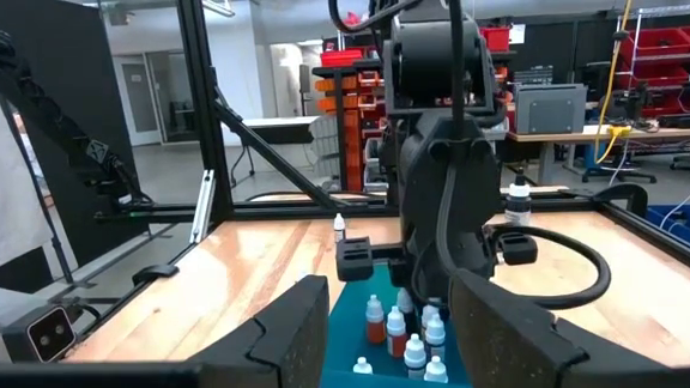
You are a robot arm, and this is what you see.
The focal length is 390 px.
The gripper should back off from the white cap seen at (435, 369); which way should it move sideways? Answer: left
Picture the gripper moving 0.6 m forward the way it points: would its fingertips end up short of the bottle seen at (376, 325)? (yes/no) Answer: no
